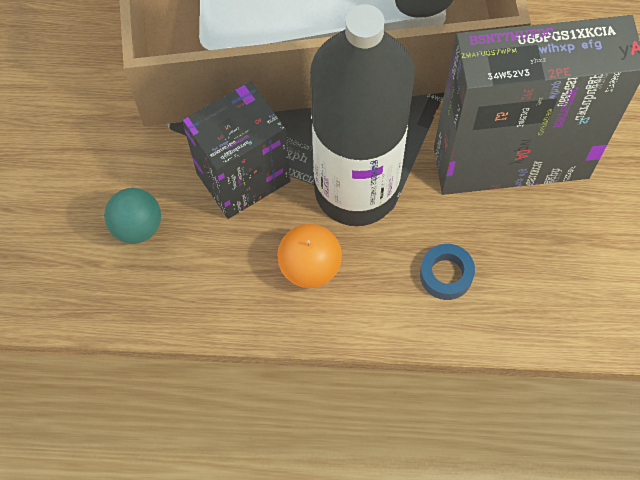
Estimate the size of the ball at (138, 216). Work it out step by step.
Physical size ≈ 5.5 cm
Endpoints: (104, 216), (160, 216)
Size in pixels = 160 − 104 = 56 px
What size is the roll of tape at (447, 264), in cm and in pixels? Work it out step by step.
Physical size ≈ 5.6 cm
Endpoints: (447, 244), (447, 299)
Size in pixels = 299 − 244 = 55 px
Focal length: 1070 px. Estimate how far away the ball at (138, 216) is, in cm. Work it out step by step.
Depth = focal length × physical size ÷ size in pixels = 1070 × 5.5 ÷ 56 = 105.1 cm
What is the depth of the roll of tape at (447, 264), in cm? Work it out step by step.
Depth = focal length × physical size ÷ size in pixels = 1070 × 5.6 ÷ 55 = 108.9 cm
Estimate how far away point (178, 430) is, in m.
1.649
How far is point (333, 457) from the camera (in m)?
1.632
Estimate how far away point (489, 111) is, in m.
0.953
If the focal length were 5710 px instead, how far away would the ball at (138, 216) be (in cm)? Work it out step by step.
Depth = focal length × physical size ÷ size in pixels = 5710 × 5.5 ÷ 56 = 560.8 cm
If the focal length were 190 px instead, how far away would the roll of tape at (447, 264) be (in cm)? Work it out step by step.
Depth = focal length × physical size ÷ size in pixels = 190 × 5.6 ÷ 55 = 19.3 cm
